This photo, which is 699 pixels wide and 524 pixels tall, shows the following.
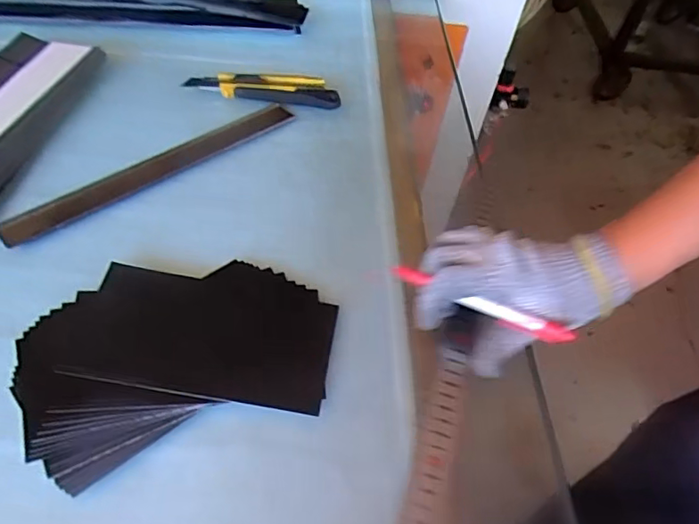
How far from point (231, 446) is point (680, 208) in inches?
13.42

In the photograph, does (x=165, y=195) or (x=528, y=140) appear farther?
(x=528, y=140)

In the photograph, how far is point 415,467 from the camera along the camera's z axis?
0.358 meters

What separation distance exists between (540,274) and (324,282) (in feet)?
0.546

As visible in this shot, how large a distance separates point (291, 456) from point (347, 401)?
0.053m

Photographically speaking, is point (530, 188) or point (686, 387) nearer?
point (686, 387)

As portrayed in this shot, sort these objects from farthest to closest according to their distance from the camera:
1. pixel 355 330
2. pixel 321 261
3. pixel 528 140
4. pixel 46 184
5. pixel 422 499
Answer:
1. pixel 528 140
2. pixel 46 184
3. pixel 321 261
4. pixel 355 330
5. pixel 422 499

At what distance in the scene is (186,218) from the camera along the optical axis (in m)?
0.492

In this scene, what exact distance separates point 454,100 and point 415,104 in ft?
0.443

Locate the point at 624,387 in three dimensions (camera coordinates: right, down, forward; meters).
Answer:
(0.542, 0.247, 1.088)

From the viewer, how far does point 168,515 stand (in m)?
0.332

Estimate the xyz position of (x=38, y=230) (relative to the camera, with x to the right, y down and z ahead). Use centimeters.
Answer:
(-25.9, -2.6, 46.1)

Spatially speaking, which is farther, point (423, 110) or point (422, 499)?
point (423, 110)

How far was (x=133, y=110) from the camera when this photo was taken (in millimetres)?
594

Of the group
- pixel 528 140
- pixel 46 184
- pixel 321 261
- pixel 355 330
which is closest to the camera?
pixel 355 330

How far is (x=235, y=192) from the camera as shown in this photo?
20.17 inches

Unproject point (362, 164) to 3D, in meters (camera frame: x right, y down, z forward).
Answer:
(0.013, -0.098, 0.554)

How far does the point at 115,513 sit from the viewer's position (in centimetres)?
32.9

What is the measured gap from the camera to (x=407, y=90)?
1.027 meters

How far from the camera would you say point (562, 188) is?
1.949 m

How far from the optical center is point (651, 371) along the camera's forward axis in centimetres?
108.0

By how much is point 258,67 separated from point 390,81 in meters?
0.337

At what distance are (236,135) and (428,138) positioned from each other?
60.8 centimetres
